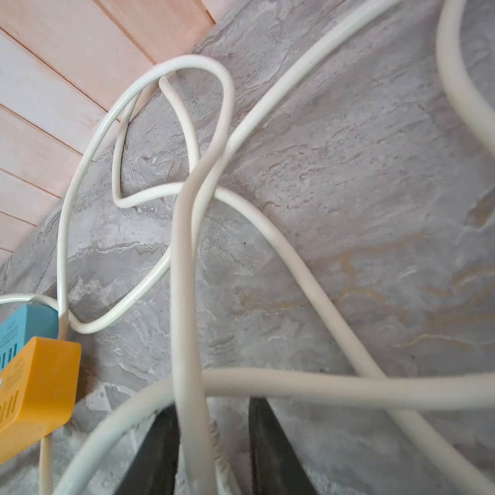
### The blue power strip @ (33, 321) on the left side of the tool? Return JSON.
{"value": true}

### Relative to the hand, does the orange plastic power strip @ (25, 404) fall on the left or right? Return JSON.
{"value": "left"}

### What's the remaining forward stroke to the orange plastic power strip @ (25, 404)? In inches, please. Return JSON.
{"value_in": 2.0}

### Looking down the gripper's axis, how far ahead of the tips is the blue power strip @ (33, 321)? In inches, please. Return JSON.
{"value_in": 4.8}

